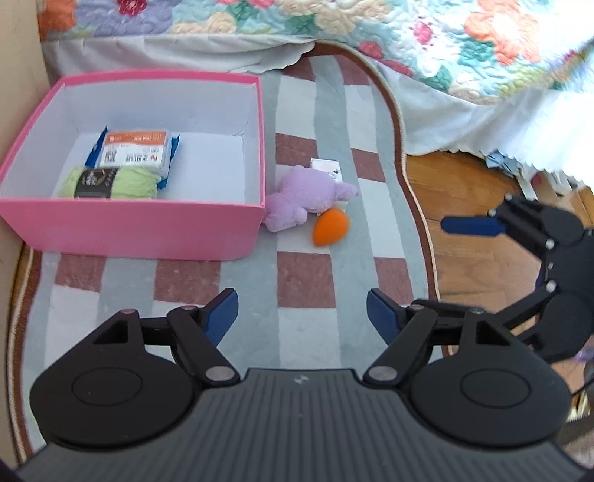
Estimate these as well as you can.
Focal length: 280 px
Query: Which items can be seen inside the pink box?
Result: The pink box holds a white packet with an orange label and blue ends, and a light green item with a black band.
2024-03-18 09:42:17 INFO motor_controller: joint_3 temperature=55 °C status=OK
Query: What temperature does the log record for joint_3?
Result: 55 °C
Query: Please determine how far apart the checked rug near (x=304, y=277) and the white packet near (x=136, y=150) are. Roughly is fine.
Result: 25 centimetres.
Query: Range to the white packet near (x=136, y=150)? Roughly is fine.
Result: 27 centimetres.
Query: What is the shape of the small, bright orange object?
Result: The bright orange object is rounded and egg-shaped.
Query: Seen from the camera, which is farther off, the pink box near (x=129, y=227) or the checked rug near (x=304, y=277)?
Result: The checked rug.
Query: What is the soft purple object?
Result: The soft purple object is a plush toy.
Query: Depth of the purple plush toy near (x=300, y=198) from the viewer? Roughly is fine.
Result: 32 centimetres.
